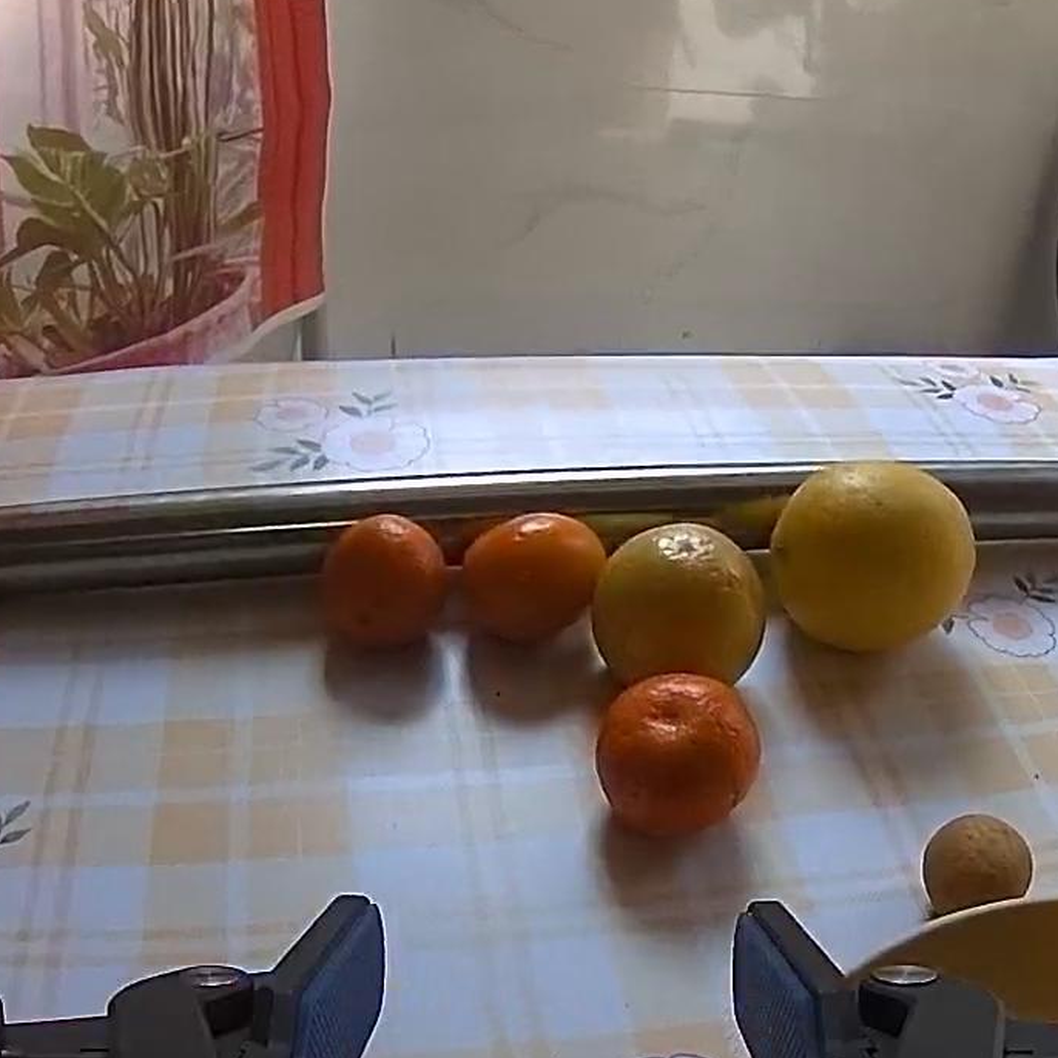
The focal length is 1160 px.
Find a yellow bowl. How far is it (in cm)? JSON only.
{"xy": [1038, 967], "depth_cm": 23.0}
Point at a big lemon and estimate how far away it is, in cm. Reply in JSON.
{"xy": [872, 554], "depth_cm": 30.8}
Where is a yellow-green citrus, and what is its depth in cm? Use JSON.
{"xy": [676, 605], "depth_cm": 29.4}
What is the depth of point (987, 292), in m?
1.564
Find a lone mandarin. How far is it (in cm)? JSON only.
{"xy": [676, 754], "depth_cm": 26.2}
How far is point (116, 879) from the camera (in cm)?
25.6
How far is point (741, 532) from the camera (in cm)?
35.9
